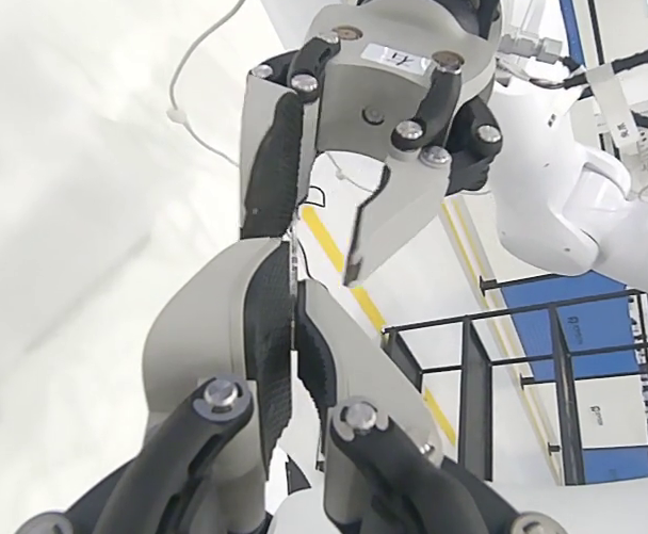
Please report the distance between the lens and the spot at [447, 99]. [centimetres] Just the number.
17

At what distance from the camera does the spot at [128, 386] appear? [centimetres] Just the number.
31

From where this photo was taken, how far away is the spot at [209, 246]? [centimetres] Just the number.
41

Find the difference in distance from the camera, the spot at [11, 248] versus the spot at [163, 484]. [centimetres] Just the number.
18

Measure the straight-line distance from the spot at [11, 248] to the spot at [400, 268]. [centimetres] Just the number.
254

